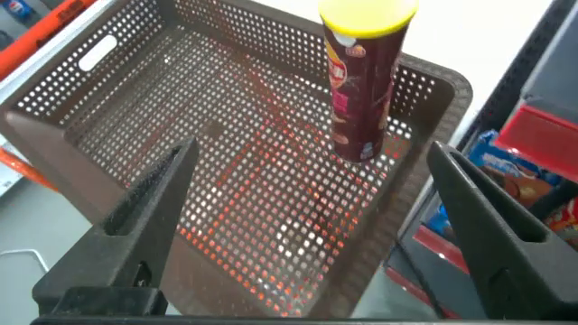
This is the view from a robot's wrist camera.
maroon chip can pixel - (x=367, y=77)
depth at the point at (x=518, y=283) - 76mm
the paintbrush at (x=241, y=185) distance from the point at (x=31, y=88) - paintbrush not found
distance camera to the cart basket at (x=107, y=99) - 495mm
